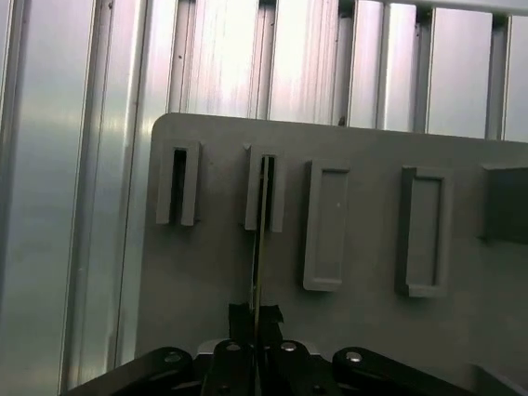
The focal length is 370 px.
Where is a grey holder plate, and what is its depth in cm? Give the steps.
Location: (382, 265)
Opposite edges: (331, 353), (351, 128)
Size in the image = √((351 - 331)² + (353 - 128)²) = 226 px
Actual size ≈ 10.5 cm
Depth = focal length · actual size / size in the image = 370 · 10.5 / 226 = 17.2 cm
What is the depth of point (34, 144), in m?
0.18
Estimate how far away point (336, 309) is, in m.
0.17
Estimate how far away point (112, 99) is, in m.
0.18
